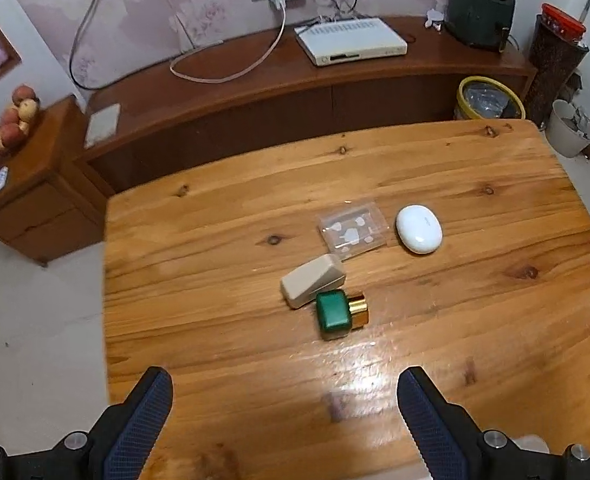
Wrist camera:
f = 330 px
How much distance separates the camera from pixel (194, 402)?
11.0in
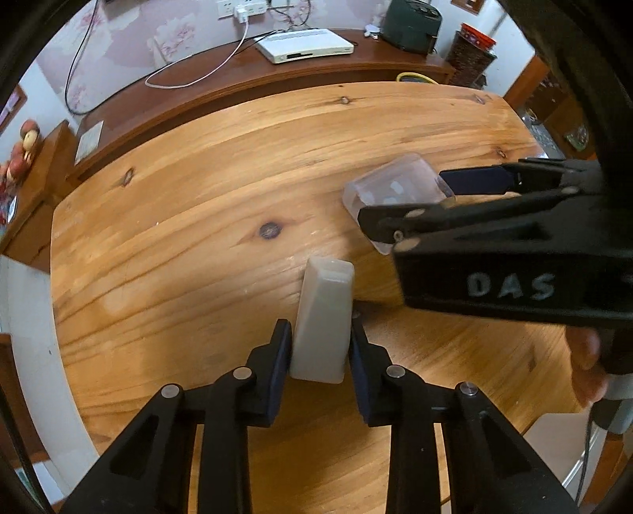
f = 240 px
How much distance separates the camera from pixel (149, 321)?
4.8in
